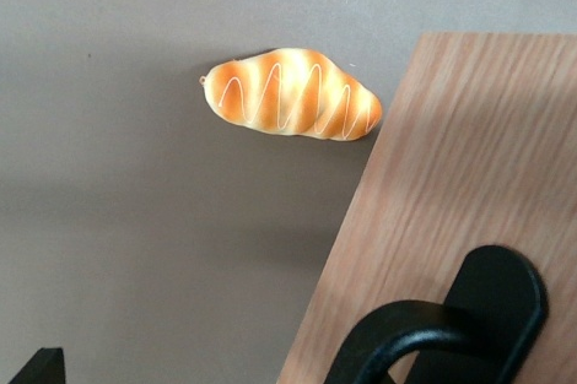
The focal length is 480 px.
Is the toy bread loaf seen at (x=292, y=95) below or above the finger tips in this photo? above
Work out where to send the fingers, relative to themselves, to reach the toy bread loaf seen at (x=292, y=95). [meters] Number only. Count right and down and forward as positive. (0.051, -0.081, 0.178)
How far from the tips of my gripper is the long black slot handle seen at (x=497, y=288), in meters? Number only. 0.093
